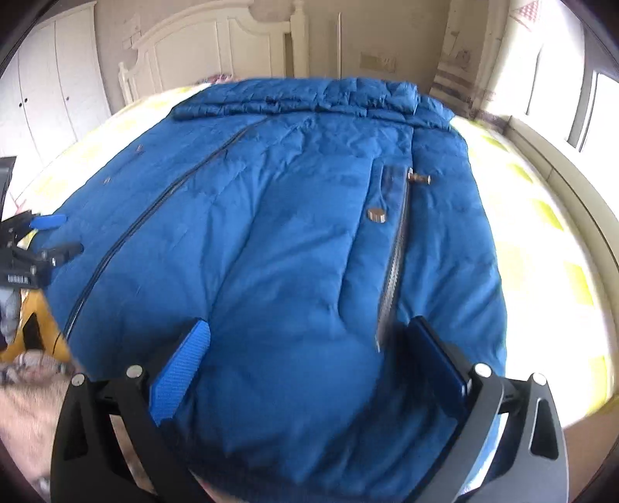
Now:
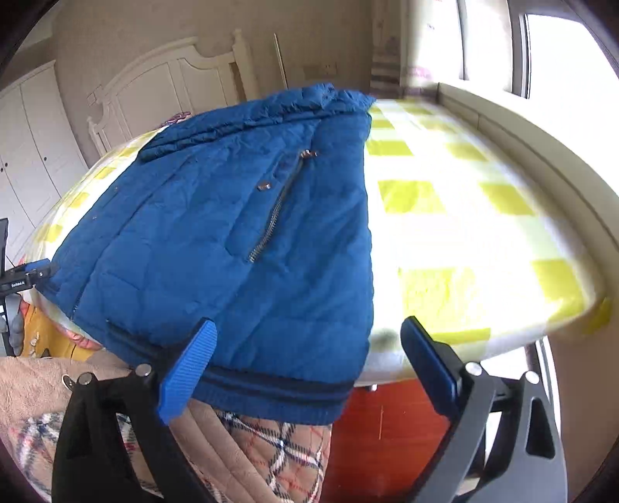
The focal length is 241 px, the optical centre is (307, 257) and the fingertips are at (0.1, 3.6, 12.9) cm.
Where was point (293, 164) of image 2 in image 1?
[402, 187]
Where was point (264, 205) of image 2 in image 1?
[382, 249]
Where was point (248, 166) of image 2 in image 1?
[342, 171]
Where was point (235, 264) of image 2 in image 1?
[359, 352]
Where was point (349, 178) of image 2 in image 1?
[486, 244]
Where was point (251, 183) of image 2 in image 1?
[354, 202]
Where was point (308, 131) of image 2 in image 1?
[406, 141]
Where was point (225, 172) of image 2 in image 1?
[308, 170]
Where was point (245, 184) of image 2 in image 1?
[346, 202]
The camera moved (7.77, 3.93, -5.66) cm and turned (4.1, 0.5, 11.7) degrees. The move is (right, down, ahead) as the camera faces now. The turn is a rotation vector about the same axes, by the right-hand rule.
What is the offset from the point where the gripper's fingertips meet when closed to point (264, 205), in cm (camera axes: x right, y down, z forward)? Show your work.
Same point in image 1: (382, 249)
Lens distortion: small
With the camera's turn undone = (382, 249) rotated by (-4.1, -0.5, -11.7) degrees = (378, 251)
Parallax in x = 378 - 264 = 114 px
Pixels from centre = 378 - 307 = 71 px
Depth = (focal length × move right - pixels from centre × move ahead) / parallax = (241 × 7.77 - 71 × (-5.66)) / 114 = (1872.57 - (-401.86)) / 114 = 2274.43 / 114 = 20.0 cm
Right of the camera ≈ -3.7 cm
Down from the camera ≈ -4.4 cm
Offset = (right, down, depth) - fingertips = (-3.7, -4.4, 20.0) - (0.1, 3.6, 12.9) = (-3.8, -8.0, 7.1) cm
Between the fingers? no
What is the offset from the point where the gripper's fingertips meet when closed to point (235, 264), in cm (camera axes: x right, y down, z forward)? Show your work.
Same point in image 1: (359, 352)
Lens distortion: small
With the camera's turn undone = (359, 352) rotated by (-4.1, -0.5, -11.7) degrees = (379, 359)
Parallax in x = 379 - 235 = 144 px
Pixels from centre = 379 - 307 = 72 px
Depth = (focal length × move right - pixels from centre × move ahead) / parallax = (241 × 7.77 - 72 × (-5.66)) / 144 = (1872.57 - (-407.52)) / 144 = 2280.09 / 144 = 15.8 cm
Right of the camera ≈ -4.9 cm
Down from the camera ≈ 0.5 cm
Offset = (right, down, depth) - fingertips = (-4.9, 0.5, 15.8) - (0.1, 3.6, 12.9) = (-5.0, -3.1, 2.9) cm
Between the fingers? no
